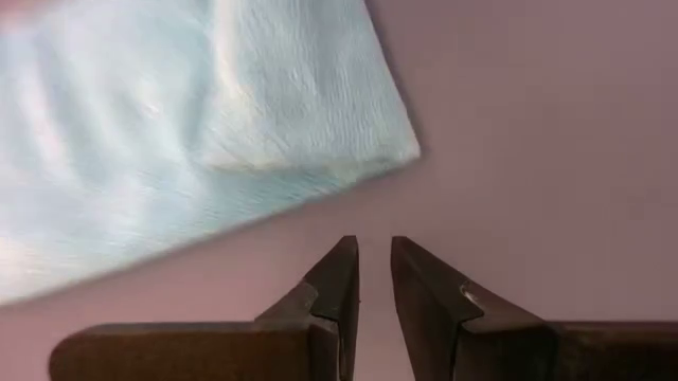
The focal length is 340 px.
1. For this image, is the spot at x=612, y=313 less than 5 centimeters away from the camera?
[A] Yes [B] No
[B] No
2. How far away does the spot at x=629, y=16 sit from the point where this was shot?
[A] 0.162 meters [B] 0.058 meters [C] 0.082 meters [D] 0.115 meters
[D] 0.115 meters
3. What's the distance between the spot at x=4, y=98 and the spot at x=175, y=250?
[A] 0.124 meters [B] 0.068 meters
[A] 0.124 meters
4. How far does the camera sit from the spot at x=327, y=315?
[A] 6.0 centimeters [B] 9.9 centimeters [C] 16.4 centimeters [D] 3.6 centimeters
[A] 6.0 centimeters
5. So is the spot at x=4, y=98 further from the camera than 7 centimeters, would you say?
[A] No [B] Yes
[B] Yes
